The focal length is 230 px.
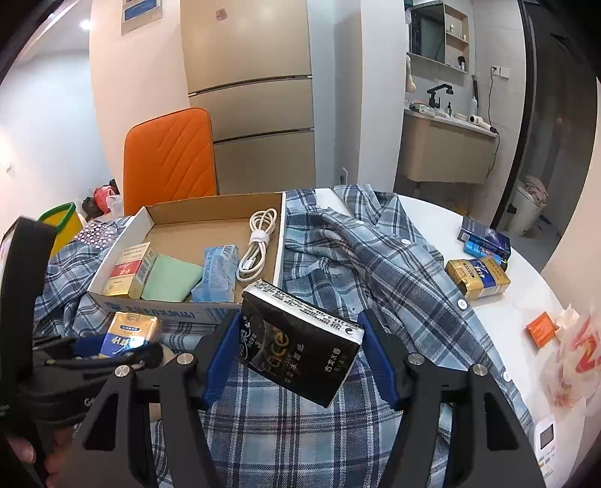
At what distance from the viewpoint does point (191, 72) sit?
0.638 m

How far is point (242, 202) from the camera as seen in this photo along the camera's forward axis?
319 mm

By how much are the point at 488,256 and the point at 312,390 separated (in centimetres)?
31.1

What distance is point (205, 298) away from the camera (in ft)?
0.686

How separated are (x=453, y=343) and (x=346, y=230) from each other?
16.4cm

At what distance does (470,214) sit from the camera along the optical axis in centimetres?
160.4

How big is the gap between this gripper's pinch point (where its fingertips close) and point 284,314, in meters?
0.030

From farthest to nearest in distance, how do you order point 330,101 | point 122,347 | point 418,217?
point 330,101 > point 418,217 > point 122,347

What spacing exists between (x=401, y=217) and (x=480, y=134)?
1.400m

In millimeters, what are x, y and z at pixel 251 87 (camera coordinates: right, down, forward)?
(-198, -667, 737)

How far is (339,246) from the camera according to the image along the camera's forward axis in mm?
261

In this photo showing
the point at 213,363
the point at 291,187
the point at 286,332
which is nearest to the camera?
the point at 213,363

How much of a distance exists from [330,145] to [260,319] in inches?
62.10

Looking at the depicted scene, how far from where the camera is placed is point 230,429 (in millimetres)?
135

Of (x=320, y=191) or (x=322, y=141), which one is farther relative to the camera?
(x=322, y=141)

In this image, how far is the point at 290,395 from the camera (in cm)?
15.9

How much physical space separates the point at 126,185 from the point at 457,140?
5.295 feet

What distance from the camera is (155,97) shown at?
99.8 centimetres

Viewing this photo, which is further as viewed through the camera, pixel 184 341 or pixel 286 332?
pixel 184 341

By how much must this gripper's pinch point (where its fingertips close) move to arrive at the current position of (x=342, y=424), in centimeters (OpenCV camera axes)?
(3.0, 9.3, 0.8)

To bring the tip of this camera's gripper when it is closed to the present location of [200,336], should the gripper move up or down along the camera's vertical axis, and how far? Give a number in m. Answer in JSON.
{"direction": "down", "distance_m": 0.041}

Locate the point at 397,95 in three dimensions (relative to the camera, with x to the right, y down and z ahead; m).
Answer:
(0.480, -0.776, 0.864)

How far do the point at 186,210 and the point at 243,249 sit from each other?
5.00 inches

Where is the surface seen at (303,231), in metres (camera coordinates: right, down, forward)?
(0.004, -0.030, 0.313)

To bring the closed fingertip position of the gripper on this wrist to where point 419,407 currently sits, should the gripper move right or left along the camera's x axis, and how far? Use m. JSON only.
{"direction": "right", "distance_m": 0.033}

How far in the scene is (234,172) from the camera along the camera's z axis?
981 mm

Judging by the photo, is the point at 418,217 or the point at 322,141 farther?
the point at 322,141
